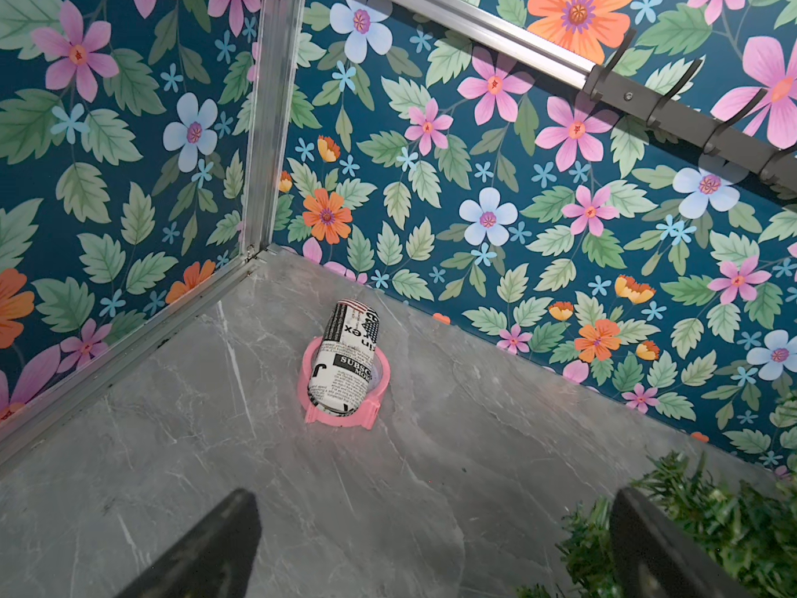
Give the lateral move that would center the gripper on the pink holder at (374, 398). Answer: For the fingers to line up with the pink holder at (374, 398), the hand should shift 77 mm left.
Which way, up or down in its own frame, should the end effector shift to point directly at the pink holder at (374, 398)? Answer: In the gripper's frame, the vertical direction toward the pink holder at (374, 398) is down.
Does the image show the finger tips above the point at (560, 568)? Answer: Yes.
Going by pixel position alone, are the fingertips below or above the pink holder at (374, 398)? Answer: The fingertips appear below the pink holder at (374, 398) in the image.
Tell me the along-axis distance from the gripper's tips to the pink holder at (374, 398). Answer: In the gripper's forward direction, the gap from the tips to the pink holder at (374, 398) measures 277 mm.
